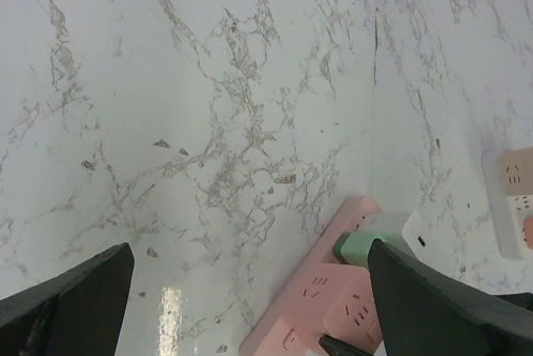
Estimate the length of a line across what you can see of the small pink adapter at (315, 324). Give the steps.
Actual span ≈ 10.1 cm
Endpoints: (269, 307), (378, 347)
Apparent span = √((378 - 269)² + (347 - 307)²) = 116 px
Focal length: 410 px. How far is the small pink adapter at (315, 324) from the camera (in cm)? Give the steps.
Distance from the camera = focal length × actual span / apparent span = 410 × 10.1 / 116 = 35.7 cm
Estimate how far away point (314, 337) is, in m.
0.333
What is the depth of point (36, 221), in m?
0.300
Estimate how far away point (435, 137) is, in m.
0.522
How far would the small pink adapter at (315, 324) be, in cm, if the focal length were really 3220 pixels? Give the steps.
Distance from the camera = focal length × actual span / apparent span = 3220 × 10.1 / 116 = 280.4 cm
